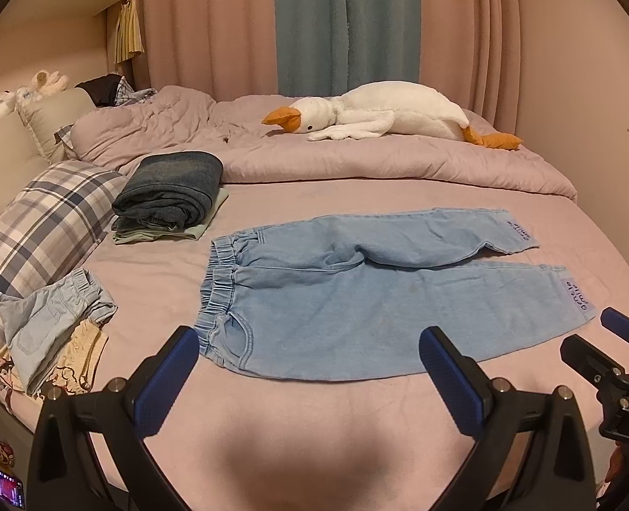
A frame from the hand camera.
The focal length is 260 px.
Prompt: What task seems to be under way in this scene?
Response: Someone or something appears to be folding clothes on a bed.

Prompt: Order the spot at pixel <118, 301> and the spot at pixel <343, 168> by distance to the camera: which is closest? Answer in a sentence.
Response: Of the spot at pixel <118, 301> and the spot at pixel <343, 168>, the one in front from the camera's view is the spot at pixel <118, 301>.

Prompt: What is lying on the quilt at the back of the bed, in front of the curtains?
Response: It is a white plush goose with an orange beak and feet.

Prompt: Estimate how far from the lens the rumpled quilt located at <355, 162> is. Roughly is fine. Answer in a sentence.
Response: The estimated depth of the rumpled quilt located at <355, 162> from the camera is 59 centimetres.

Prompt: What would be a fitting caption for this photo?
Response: Robot grippers reach toward clothes laid out on a pink bed.

